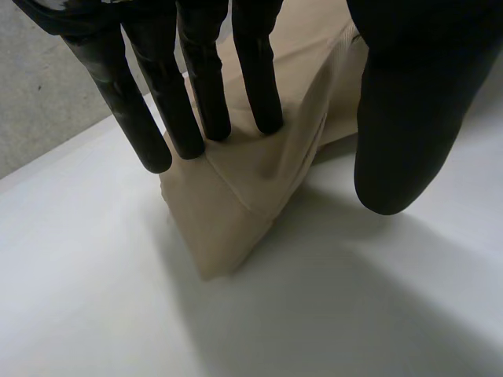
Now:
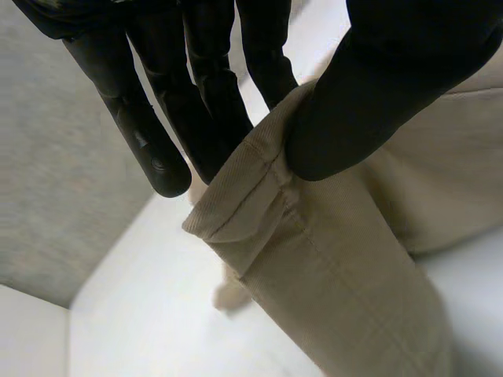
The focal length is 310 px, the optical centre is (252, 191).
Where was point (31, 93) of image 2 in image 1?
out of view
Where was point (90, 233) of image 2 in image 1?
out of view
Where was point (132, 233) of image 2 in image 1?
[14, 176]
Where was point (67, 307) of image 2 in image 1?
out of view
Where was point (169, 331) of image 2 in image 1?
out of view
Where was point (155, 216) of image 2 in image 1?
[50, 162]
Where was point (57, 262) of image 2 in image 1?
out of view
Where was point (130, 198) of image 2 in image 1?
[31, 133]
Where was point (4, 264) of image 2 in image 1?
out of view
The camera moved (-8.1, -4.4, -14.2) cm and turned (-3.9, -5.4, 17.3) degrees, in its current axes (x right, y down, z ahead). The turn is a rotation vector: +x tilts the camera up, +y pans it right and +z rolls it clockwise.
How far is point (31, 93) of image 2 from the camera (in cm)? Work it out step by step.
In image 1: out of view, so can't triangulate
Depth by eye ≈ 60.4 cm
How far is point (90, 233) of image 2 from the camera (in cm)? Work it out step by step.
In image 1: out of view, so can't triangulate
Depth by eye ≈ 71.9 cm
